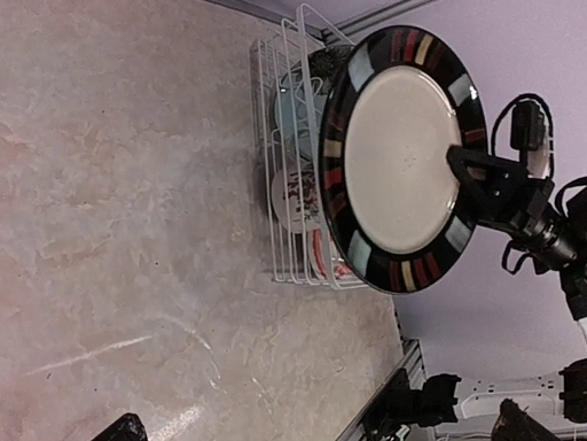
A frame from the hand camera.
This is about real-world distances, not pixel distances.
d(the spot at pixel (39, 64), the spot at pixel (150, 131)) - 0.146 metres
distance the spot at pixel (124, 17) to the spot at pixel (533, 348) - 0.930 metres
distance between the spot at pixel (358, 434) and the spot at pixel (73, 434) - 0.488 metres
